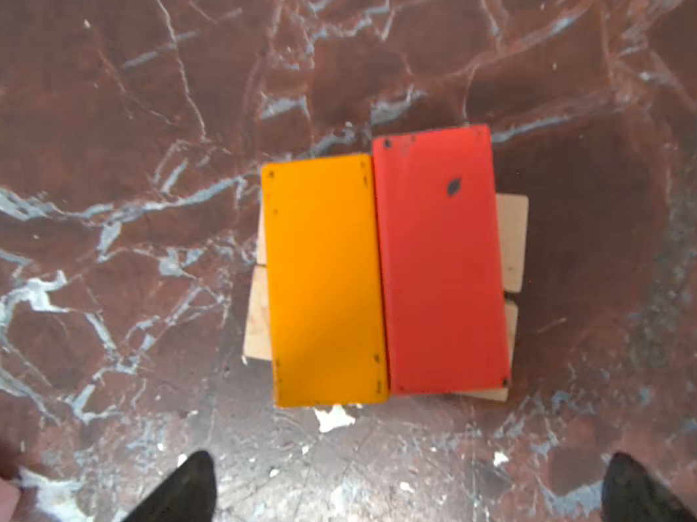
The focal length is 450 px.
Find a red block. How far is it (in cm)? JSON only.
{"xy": [435, 170], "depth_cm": 11.0}
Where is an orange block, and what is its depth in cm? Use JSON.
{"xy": [317, 194], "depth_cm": 11.4}
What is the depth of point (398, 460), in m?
0.137
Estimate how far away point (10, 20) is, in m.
0.152
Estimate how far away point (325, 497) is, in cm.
13.9
